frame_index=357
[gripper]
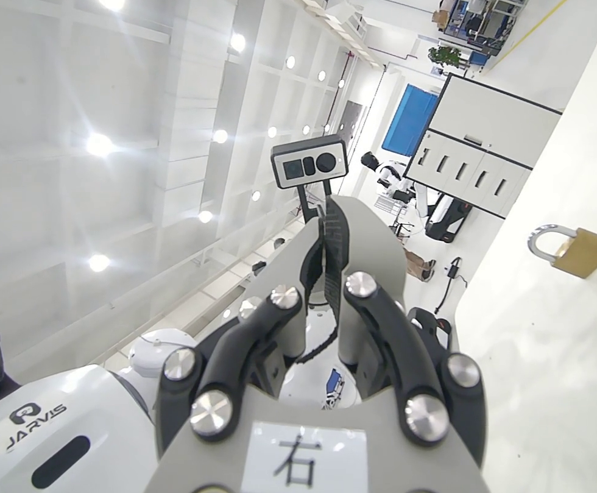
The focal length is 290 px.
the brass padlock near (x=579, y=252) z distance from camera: 10.4 inches.
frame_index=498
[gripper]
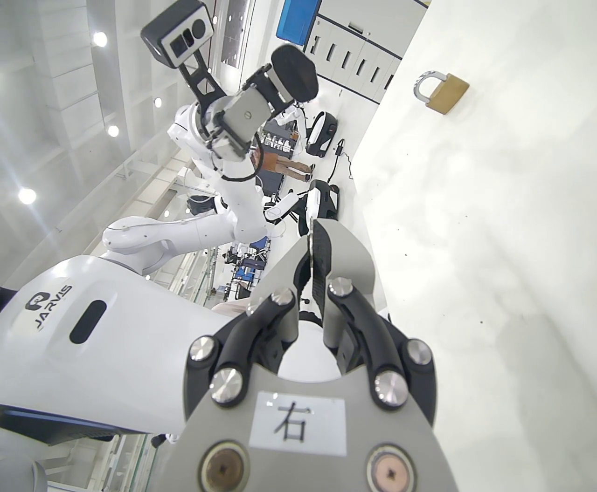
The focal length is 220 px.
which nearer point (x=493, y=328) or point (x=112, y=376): Point (x=493, y=328).
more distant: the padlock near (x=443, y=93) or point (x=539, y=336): The padlock near (x=443, y=93).
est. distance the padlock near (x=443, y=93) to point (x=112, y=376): 24.6 inches.
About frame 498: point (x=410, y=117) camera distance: 15.3 inches.
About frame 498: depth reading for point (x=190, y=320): 16.6 inches.
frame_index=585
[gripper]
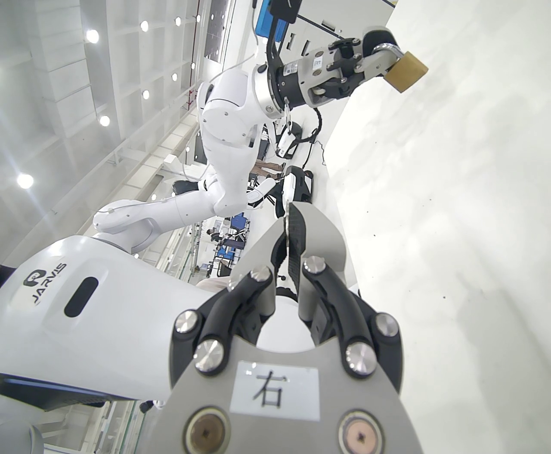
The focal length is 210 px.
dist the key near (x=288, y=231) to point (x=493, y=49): 13.4 inches.
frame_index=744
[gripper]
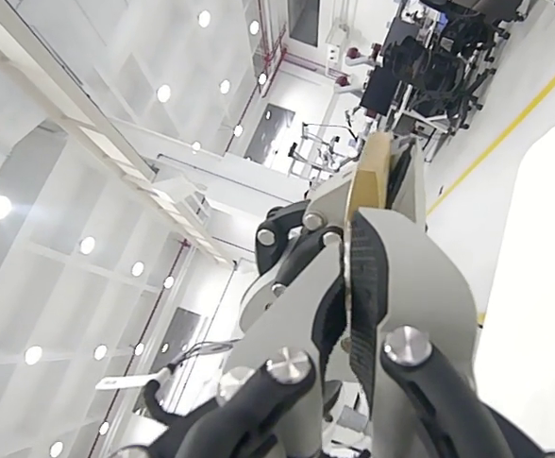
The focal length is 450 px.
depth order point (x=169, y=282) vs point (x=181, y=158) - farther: Point (x=169, y=282).
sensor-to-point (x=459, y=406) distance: 3.2 inches.
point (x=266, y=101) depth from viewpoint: 317.9 inches.
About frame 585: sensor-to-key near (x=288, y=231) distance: 5.4 inches.
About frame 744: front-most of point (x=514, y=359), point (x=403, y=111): Point (x=514, y=359).
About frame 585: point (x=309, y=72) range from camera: 11.1 inches.
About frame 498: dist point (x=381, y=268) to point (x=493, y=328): 7.4 inches.
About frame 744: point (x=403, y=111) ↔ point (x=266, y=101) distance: 135.3 inches.
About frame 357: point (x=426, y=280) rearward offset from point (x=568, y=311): 143.6 inches.
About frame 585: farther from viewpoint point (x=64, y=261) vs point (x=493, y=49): Point (x=64, y=261).
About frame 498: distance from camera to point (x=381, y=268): 14.4 inches.
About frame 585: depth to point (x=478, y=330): 7.1 inches.
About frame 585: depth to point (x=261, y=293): 3.7 inches.
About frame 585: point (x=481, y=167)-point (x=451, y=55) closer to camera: Point (x=481, y=167).
